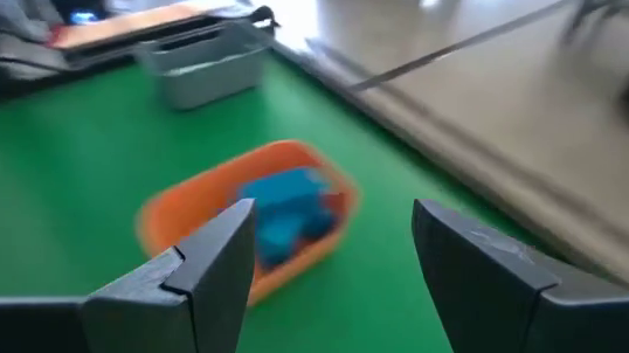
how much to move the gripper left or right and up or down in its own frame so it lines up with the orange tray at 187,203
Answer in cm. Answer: Move 11.1 cm left and 9.4 cm down.
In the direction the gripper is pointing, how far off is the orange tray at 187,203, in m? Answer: Something like 0.185 m.
